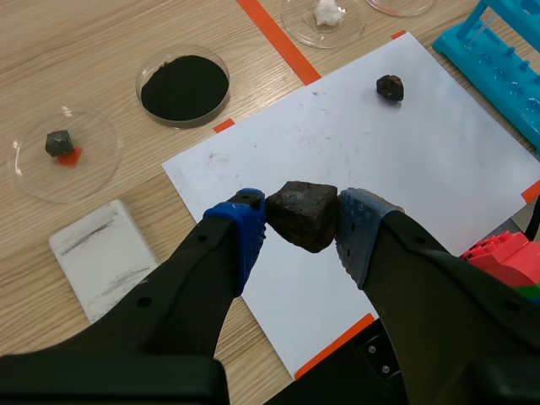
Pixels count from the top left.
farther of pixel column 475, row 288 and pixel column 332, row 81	pixel column 332, row 81
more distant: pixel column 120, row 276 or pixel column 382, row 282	pixel column 120, row 276
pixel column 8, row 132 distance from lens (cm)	29.9
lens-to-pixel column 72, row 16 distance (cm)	34.6
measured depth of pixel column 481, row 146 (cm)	31.6
